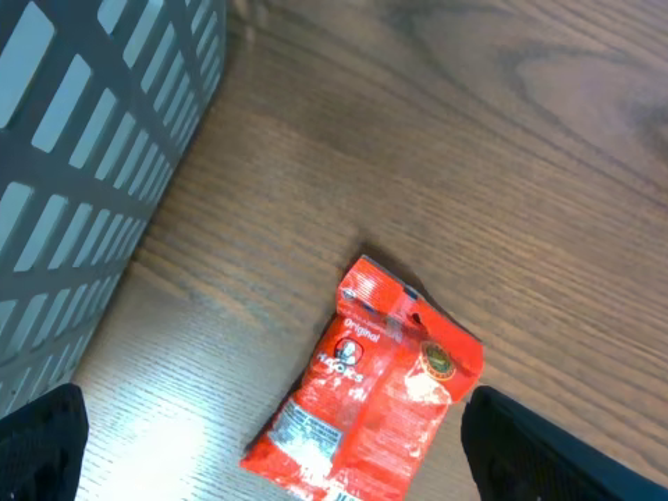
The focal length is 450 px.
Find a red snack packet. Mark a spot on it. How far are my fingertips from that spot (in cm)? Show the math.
Where the fingertips would meet: pixel (267, 411), depth: about 9.5 cm
Red snack packet: pixel (394, 368), depth: about 28.9 cm
Ahead = object depth - fingertip depth = 28.9 - 9.5 = 19.4 cm
Right of the fingertips: about 7.9 cm
Down from the fingertips: about 4.1 cm
Straight-line distance = sqrt(ahead^2 + right^2 + down^2) = sqrt(19.4^2 + 7.9^2 + 4.1^2) = 21.3 cm
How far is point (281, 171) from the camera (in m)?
0.329
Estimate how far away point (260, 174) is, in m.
0.329
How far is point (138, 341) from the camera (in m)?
0.325
